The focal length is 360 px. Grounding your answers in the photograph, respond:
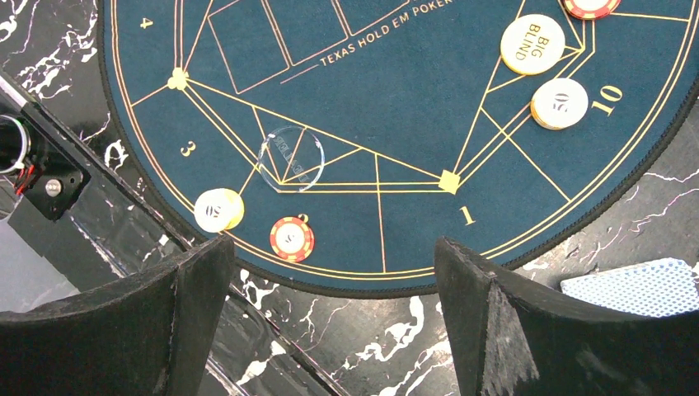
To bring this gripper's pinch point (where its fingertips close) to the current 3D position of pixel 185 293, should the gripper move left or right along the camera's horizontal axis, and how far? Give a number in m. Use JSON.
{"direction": "left", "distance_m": 0.040}

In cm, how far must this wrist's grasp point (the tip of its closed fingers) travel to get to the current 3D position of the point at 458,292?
5.6

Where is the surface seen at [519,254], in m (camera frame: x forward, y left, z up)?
(0.300, -0.143, -0.044)

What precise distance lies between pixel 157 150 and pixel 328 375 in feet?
0.938

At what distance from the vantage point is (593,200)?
0.293 m

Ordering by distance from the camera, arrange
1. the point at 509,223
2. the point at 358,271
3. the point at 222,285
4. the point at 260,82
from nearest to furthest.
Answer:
1. the point at 222,285
2. the point at 509,223
3. the point at 358,271
4. the point at 260,82

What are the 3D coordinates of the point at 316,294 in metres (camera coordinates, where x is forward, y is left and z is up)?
(0.342, 0.033, -0.089)

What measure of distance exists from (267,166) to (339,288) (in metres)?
0.135

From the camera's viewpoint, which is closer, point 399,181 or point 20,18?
point 399,181

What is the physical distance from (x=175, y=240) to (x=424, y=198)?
261mm

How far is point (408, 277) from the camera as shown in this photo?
32.1 centimetres

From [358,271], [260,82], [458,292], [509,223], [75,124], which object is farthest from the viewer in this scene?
[75,124]

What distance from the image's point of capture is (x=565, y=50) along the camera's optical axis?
0.979ft

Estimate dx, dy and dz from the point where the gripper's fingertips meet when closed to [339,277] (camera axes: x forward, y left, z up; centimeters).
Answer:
(18.4, 0.2, -5.3)

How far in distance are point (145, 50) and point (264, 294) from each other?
0.286 metres

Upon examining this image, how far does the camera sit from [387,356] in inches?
12.93

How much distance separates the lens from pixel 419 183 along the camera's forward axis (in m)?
0.319

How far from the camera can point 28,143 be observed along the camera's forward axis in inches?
15.38

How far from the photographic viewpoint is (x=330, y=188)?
0.336 meters

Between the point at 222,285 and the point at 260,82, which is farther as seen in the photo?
the point at 260,82

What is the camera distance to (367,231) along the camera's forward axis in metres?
0.329

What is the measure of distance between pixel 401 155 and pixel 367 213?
0.061 metres

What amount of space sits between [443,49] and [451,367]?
28.4 centimetres

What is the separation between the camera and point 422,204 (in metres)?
0.319

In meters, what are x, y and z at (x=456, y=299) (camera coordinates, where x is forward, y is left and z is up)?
(0.119, -0.035, -0.033)

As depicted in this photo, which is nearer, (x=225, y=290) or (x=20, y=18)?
(x=225, y=290)

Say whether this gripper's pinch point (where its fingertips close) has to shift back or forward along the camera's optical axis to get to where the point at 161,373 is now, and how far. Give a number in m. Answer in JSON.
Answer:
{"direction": "back", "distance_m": 0.058}
